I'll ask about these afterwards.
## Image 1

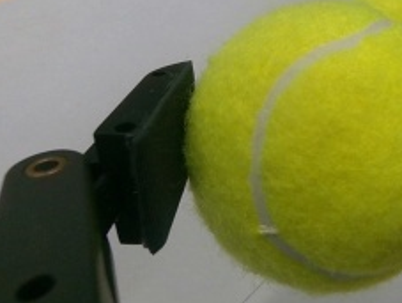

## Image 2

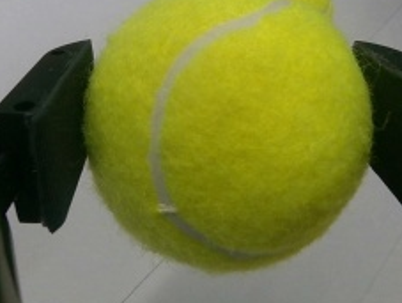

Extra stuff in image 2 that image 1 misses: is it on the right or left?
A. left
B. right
B.
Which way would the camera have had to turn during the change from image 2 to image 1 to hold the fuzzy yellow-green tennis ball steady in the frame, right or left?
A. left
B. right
B.
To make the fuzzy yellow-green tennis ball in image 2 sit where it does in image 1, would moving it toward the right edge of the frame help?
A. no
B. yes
B.
